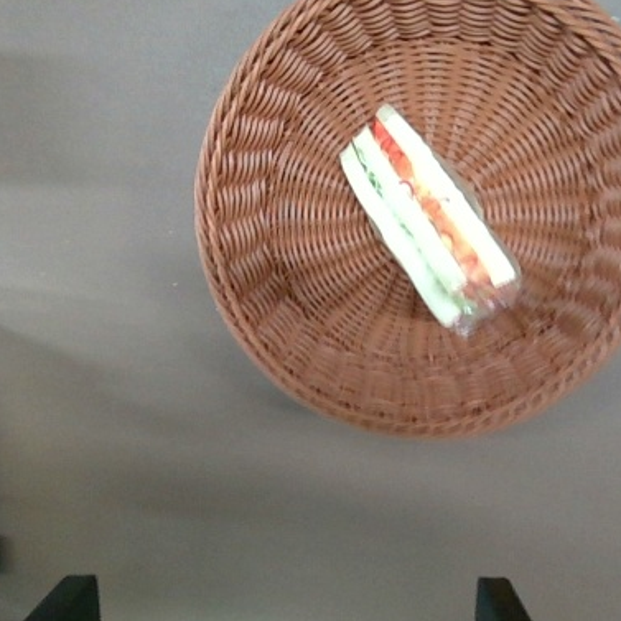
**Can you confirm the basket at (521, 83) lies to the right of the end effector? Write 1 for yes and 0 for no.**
1

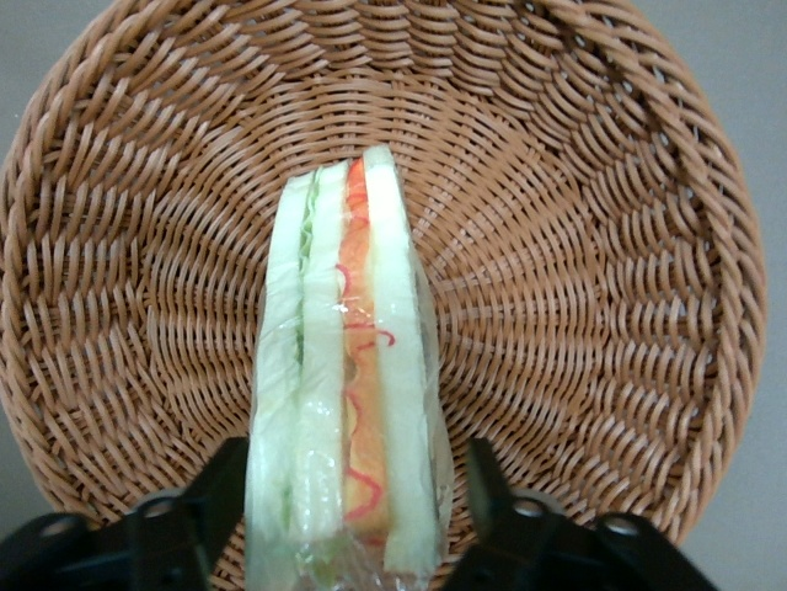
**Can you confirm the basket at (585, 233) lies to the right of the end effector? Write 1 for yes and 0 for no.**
1

